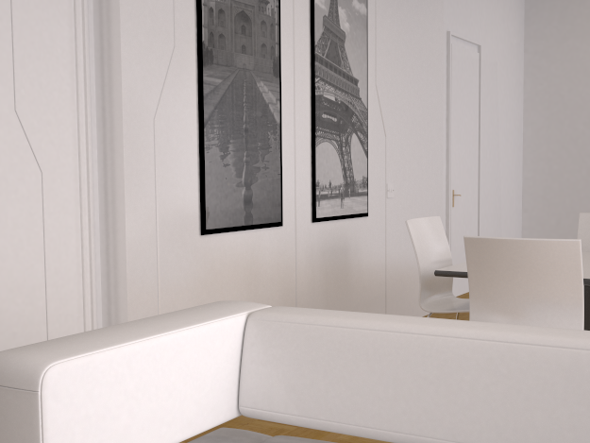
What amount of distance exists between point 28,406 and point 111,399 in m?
0.18

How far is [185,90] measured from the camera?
418 centimetres

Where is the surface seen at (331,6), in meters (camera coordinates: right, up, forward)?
(0.24, 1.38, 5.40)

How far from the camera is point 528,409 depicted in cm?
168

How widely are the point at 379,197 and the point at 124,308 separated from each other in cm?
271

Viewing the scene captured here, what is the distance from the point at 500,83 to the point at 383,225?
354cm

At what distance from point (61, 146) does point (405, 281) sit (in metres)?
3.51

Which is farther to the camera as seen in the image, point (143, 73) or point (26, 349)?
point (143, 73)

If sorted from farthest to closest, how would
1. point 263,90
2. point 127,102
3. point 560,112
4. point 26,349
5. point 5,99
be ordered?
point 560,112
point 263,90
point 127,102
point 5,99
point 26,349

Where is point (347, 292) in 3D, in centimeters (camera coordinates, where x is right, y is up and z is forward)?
(36, -49, 572)

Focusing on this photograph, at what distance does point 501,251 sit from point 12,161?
6.70 ft

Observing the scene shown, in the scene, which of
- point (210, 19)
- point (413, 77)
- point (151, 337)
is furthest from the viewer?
point (413, 77)

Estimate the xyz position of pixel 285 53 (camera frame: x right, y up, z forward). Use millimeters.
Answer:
(-56, 991, 4968)

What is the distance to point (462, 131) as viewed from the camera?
7955mm

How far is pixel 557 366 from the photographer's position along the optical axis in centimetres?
167

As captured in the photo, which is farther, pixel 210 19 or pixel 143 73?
pixel 210 19

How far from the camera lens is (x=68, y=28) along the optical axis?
12.2ft

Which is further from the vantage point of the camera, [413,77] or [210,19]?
[413,77]

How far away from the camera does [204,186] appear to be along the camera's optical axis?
170 inches

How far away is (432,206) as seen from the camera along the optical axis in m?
7.00

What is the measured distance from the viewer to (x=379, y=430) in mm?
1846

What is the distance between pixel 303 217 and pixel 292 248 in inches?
9.0

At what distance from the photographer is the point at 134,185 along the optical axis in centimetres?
387
